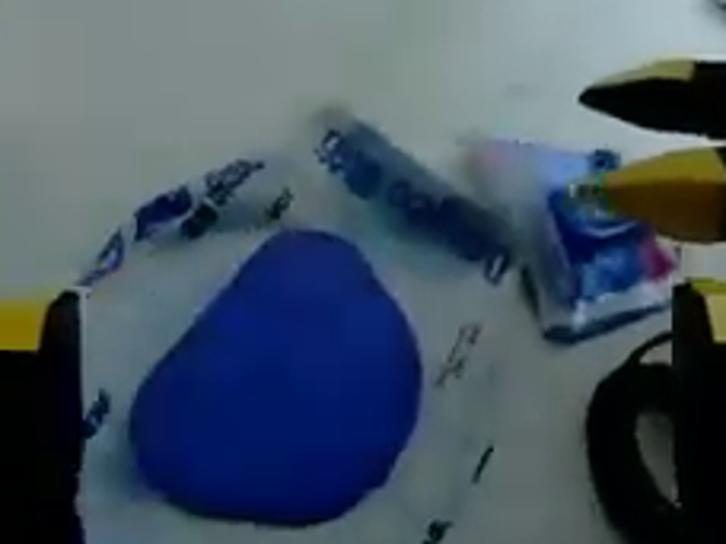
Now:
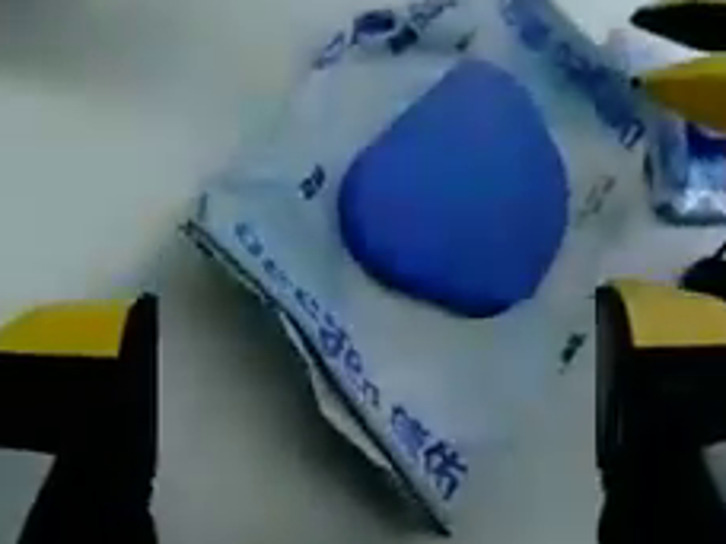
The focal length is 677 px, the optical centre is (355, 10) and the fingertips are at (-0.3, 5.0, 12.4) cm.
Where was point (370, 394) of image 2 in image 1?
out of view
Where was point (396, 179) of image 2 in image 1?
[198, 394]
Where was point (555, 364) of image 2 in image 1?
out of view
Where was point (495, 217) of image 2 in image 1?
[328, 407]
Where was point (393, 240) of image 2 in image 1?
[199, 465]
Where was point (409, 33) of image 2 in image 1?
[206, 212]
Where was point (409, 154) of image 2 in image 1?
[213, 359]
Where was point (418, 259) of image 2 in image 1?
[233, 479]
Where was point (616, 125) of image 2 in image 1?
[477, 259]
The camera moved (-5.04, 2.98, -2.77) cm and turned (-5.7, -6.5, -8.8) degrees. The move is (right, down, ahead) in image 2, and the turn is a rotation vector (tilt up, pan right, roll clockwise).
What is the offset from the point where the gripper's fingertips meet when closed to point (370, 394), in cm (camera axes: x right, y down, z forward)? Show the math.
In image 1: out of view, so can't triangulate
Depth by eye ≈ 14.2 cm
Right of the camera ≈ 0.3 cm
Down from the camera ≈ 9.1 cm
From the fingertips = (right, down, depth) - fingertips = (0.3, 9.1, 14.2) - (-0.3, 5.0, 12.4) = (0.6, 4.1, 1.8) cm
Would closing now pinch that exact spot? no
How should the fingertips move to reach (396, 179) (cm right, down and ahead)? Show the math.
In image 1: (198, 394)
Lens distortion: too large to triangulate
Depth by eye ≈ 19.6 cm
Right of the camera = (x - centre x) · depth / focal length = (396 - 355) · 19.6 / 677 = 1.2 cm
Down from the camera = (y - centre y) · depth / focal length = (179 - 10) · 19.6 / 677 = 4.9 cm
From the fingertips = (right, down, depth) - fingertips = (1.2, 4.9, 19.6) - (-0.3, 5.0, 12.4) = (1.5, -0.1, 7.2) cm
Would closing now pinch that exact spot? no
